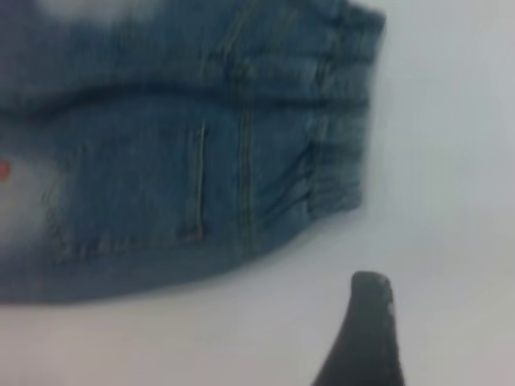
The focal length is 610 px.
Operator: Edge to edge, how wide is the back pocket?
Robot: 114 millimeters
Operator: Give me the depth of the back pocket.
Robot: 496 millimeters
